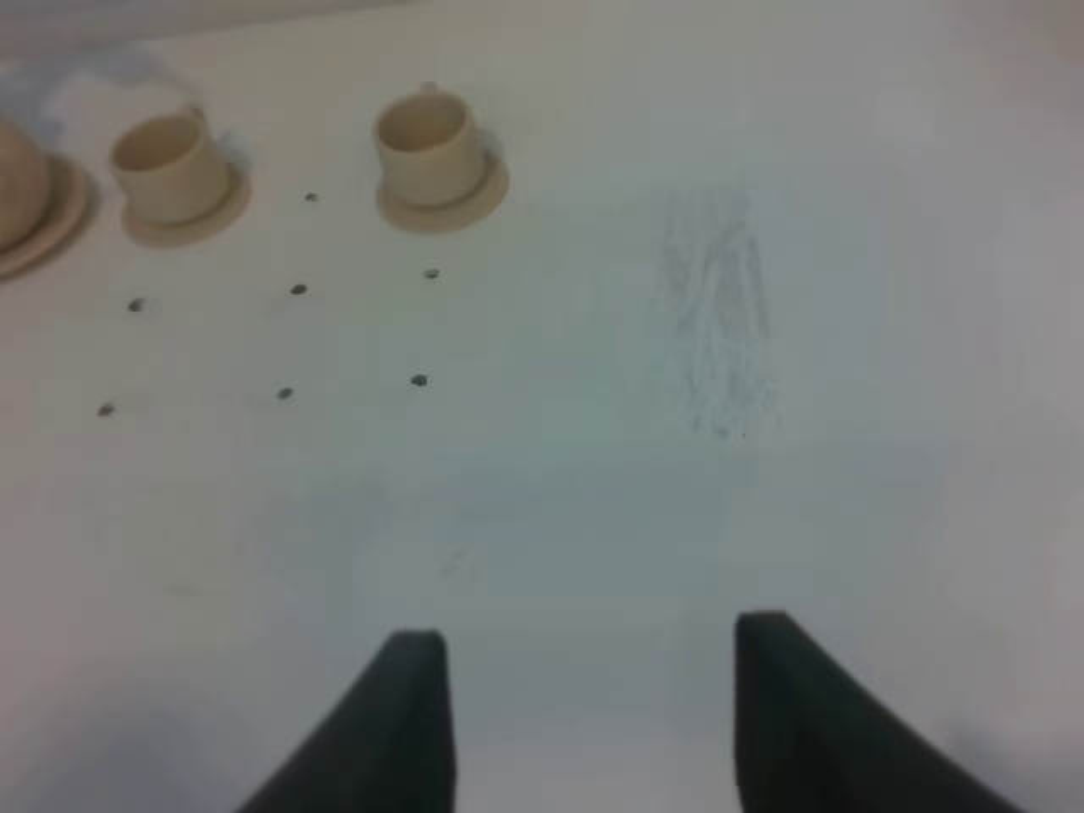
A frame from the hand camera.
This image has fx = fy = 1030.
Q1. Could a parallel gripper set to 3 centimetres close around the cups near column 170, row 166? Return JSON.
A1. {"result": false}

